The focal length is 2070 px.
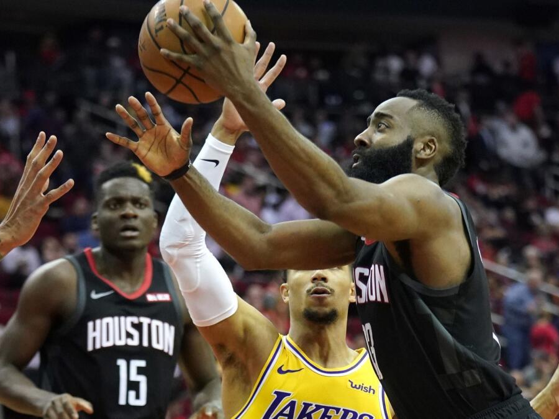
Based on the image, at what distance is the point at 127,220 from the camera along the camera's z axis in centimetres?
1070

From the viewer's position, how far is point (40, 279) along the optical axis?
33.4 feet

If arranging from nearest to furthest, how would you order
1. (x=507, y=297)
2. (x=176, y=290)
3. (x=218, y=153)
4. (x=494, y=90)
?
(x=218, y=153)
(x=176, y=290)
(x=507, y=297)
(x=494, y=90)

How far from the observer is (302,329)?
31.8ft

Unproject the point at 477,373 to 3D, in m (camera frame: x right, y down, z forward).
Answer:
(0.66, 0.55, 6.91)

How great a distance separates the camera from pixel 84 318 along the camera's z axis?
33.7 ft

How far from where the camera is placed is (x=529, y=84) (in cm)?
4394

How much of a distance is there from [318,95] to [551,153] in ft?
16.1

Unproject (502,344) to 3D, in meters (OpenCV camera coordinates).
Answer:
(2.80, 1.70, 26.03)

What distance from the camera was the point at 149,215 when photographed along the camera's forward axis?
10.8 metres

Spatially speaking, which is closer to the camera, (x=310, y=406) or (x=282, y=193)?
(x=310, y=406)

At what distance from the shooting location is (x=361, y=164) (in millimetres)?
7392

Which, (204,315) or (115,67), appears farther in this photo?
(115,67)

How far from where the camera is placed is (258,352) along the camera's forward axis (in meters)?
9.17

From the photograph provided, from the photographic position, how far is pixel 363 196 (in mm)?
6251

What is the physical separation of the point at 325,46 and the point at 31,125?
58.5ft

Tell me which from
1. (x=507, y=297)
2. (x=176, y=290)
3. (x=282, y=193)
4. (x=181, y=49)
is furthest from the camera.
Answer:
(x=282, y=193)

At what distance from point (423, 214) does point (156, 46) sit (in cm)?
103

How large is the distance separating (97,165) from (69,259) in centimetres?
1806

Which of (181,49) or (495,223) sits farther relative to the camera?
(495,223)

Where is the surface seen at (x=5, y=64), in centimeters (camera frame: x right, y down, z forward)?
(-496, -264, 3759)

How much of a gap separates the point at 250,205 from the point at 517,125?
12.4 m

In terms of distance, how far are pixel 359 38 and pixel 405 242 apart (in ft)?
135
